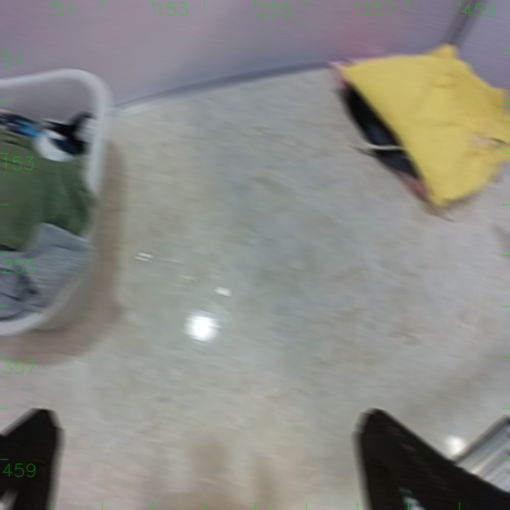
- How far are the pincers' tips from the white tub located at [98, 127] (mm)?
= 365
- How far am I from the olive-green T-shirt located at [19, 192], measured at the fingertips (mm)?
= 352
